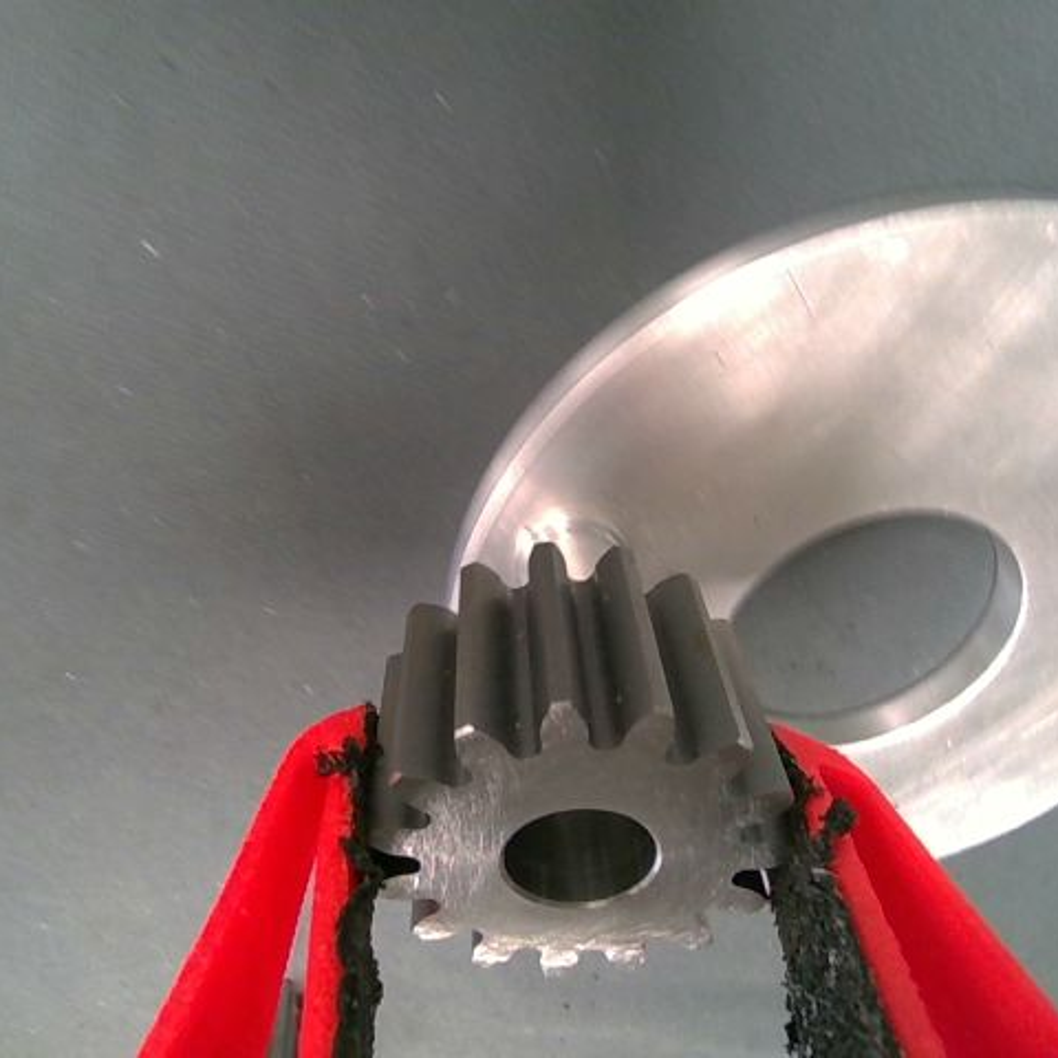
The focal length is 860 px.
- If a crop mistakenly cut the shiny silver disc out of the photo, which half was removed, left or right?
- Right
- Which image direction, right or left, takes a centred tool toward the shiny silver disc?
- Right
